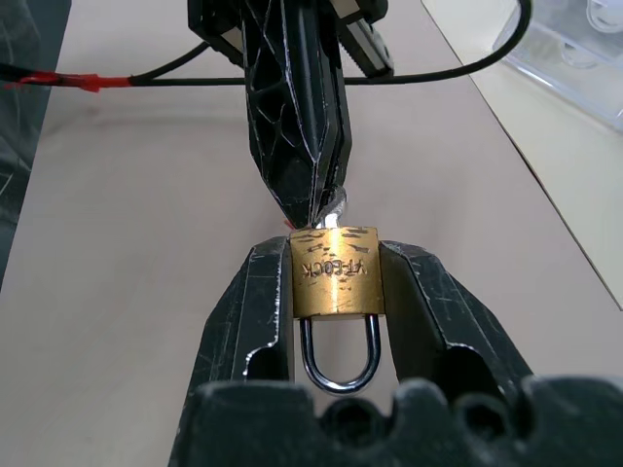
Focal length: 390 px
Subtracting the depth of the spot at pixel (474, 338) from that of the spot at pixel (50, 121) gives 21 cm.
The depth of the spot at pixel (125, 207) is 24 cm.
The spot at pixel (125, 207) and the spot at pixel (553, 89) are 43 cm apart.
